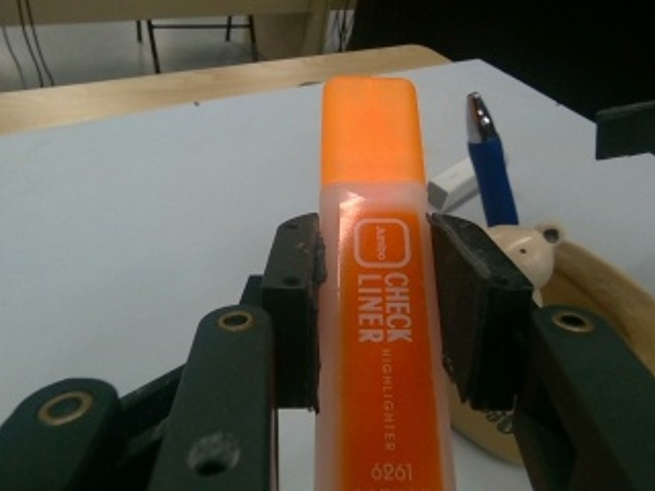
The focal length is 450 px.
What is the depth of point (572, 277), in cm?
20.2
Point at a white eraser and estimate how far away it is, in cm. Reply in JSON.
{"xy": [455, 183], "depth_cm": 32.4}
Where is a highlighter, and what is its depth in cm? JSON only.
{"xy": [381, 451], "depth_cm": 7.4}
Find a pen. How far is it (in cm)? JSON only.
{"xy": [484, 142], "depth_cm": 15.5}
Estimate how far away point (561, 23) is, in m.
0.98
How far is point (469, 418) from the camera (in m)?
0.19
